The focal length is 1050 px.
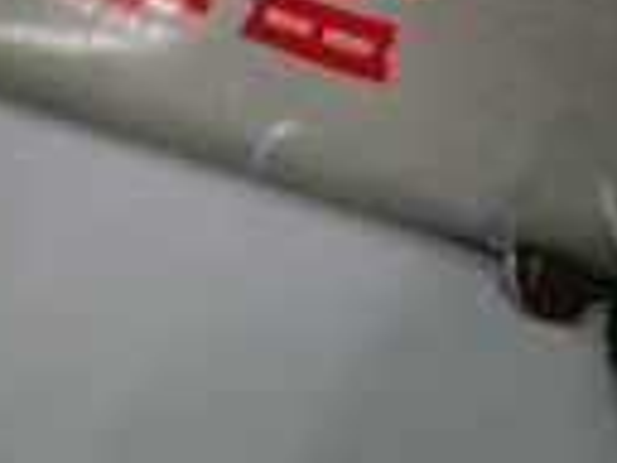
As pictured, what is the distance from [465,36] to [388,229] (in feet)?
0.076

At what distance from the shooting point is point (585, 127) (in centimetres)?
10.7

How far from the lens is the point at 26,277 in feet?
0.320

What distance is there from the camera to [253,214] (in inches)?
4.15

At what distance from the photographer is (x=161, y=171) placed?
0.104 metres

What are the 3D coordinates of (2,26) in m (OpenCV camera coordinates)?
(-0.031, -0.021, 0.102)

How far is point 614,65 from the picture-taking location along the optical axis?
0.388 feet

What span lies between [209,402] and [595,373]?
0.032 meters

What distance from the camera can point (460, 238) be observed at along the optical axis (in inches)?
4.31

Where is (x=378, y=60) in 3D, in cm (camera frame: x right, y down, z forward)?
(0.7, -1.8, 11.2)

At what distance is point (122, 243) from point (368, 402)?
2.7 centimetres

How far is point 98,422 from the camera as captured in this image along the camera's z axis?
0.312 feet

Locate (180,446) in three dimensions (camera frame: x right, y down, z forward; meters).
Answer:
(-0.012, 0.019, 0.097)

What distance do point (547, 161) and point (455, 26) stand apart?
0.068 ft

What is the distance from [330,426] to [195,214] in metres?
0.023

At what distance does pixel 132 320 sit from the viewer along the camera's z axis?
9.9 centimetres

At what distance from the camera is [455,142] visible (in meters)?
0.112

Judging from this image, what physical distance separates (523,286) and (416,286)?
0.012 metres
